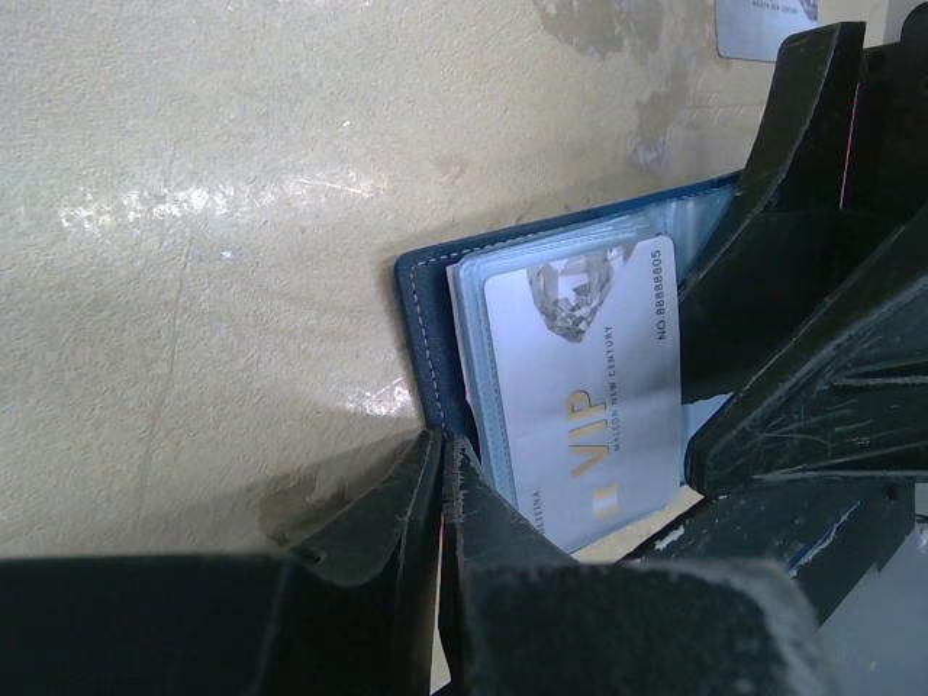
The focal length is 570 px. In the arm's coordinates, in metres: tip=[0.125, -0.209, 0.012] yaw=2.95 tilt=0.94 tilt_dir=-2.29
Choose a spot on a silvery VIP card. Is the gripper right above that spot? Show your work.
Silvery VIP card: at (585, 334)
Spot straight below the gripper: (435, 443)
Gap right in the picture ≈ 0.031 m
Gap up in the picture ≈ 0.029 m
Picture right, in the arm's axes = (cos(yaw), sin(yaw)) = (cos(2.95), sin(2.95)) = (-0.982, 0.190)
Picture up, in the arm's axes = (-sin(yaw), cos(yaw)) = (-0.190, -0.982)
Move = gap right * picture right + gap up * picture up = 0.031 * (-0.982, 0.190) + 0.029 * (-0.190, -0.982) = (-0.036, -0.023) m
New position = tip + move = (0.125, -0.209) + (-0.036, -0.023) = (0.089, -0.232) m
Distance to move = sqrt((-0.036)^2 + (-0.023)^2) = 0.043 m
Lined up (within 0.02 m)? 0.043 >= 0.02, so no
